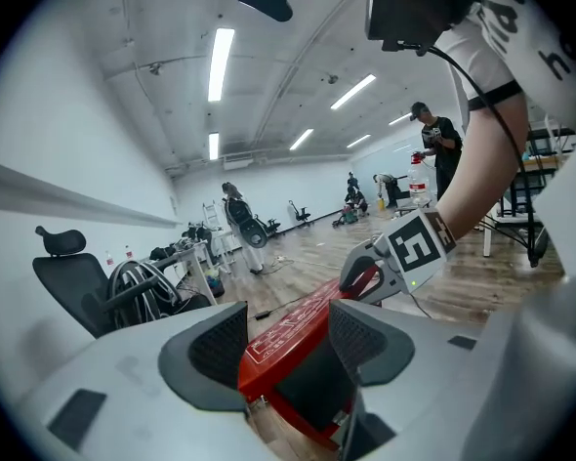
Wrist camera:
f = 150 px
farther one between the surface at column 311, row 214 and the surface at column 237, row 127: surface at column 311, row 214
the surface at column 302, row 292 distance to camera (meters): 1.42
nearest to cam (the surface at column 258, row 209|the surface at column 321, row 256): surface at column 321, row 256
